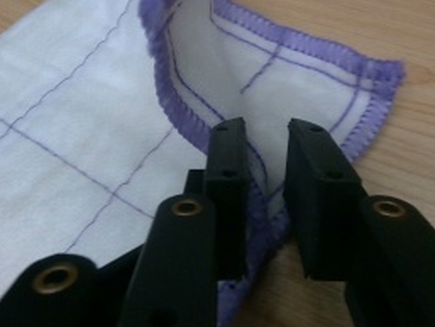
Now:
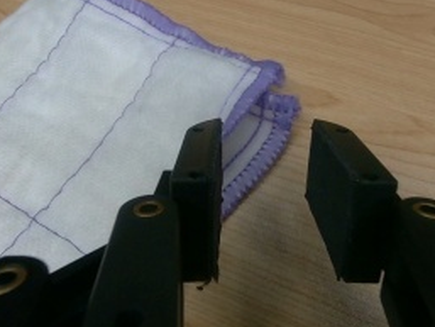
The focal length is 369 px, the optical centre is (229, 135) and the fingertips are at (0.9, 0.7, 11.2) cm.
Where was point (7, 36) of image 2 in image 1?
[73, 2]
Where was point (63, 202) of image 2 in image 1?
[145, 177]
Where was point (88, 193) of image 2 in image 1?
[172, 169]
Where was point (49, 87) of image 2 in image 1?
[121, 55]
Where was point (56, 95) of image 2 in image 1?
[129, 64]
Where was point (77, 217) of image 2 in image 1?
[161, 194]
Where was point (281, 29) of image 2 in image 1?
out of view
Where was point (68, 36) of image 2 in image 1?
out of view
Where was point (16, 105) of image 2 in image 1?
[87, 74]
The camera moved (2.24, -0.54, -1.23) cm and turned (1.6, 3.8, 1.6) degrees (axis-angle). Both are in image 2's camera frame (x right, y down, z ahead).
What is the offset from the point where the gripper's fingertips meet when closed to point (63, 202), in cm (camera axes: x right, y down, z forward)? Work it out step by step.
Same point in image 1: (145, 177)
Lens distortion: small
Without the rotation = (145, 177) rotated by (-1.6, -3.8, -1.6) degrees = (120, 191)
Shift in x = 120 - 63 = 57 px
Pixels from centre = 120 - 229 = -109 px
Depth = (focal length * move right - pixels from centre * move ahead) / shift = (369 * 2.24 - (-109) * (-1.23)) / 57 = (826.56 - 134.07) / 57 = 692.49 / 57 = 12.1 cm
Right of the camera = (x - centre x) * depth / focal length = (63 - 229) * 12.1 / 369 = -5.4 cm
Down from the camera = (y - centre y) * depth / focal length = (202 - 135) * 12.1 / 369 = 2.2 cm
Offset = (right, down, depth) - fingertips = (-5.4, 2.2, 12.1) - (0.9, 0.7, 11.2) = (-6.3, 1.5, 0.9) cm
Between the fingers? no
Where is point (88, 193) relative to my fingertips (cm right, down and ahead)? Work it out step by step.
Same point in image 1: (172, 169)
Lens distortion: small
Without the rotation = (172, 169) rotated by (-1.6, -3.8, -1.6) degrees = (148, 182)
Shift in x = 148 - 88 = 60 px
Pixels from centre = 148 - 229 = -81 px
Depth = (focal length * move right - pixels from centre * move ahead) / shift = (369 * 2.24 - (-81) * (-1.23)) / 60 = (826.56 - 99.63) / 60 = 726.93 / 60 = 12.1 cm
Right of the camera = (x - centre x) * depth / focal length = (88 - 229) * 12.1 / 369 = -4.6 cm
Down from the camera = (y - centre y) * depth / focal length = (193 - 135) * 12.1 / 369 = 1.9 cm
Offset = (right, down, depth) - fingertips = (-4.6, 1.9, 12.1) - (0.9, 0.7, 11.2) = (-5.5, 1.2, 0.9) cm
Between the fingers? no
